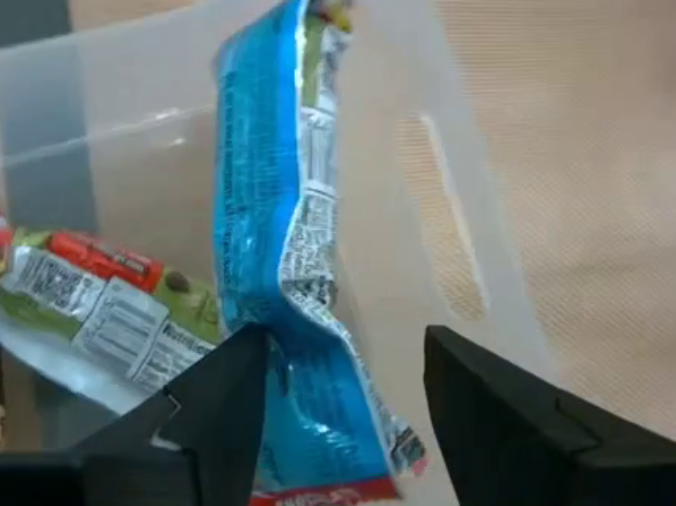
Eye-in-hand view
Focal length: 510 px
<question>For the TCP to reach the blue bar at <281, 268>, what translation is needed in the TCP frame?</question>
<answer>The fingertips need to go 0.014 metres to the left, 0.019 metres up and 0.004 metres back.</answer>
<question>For alignment with the tub at <423, 174>, would you move the gripper left or right?</question>
<answer>Right, that's it.</answer>
<question>In the gripper's own coordinates, how far up or down is the tub at <423, 174> from its approach axis?</question>
<answer>Nudge it 0.016 metres up.</answer>
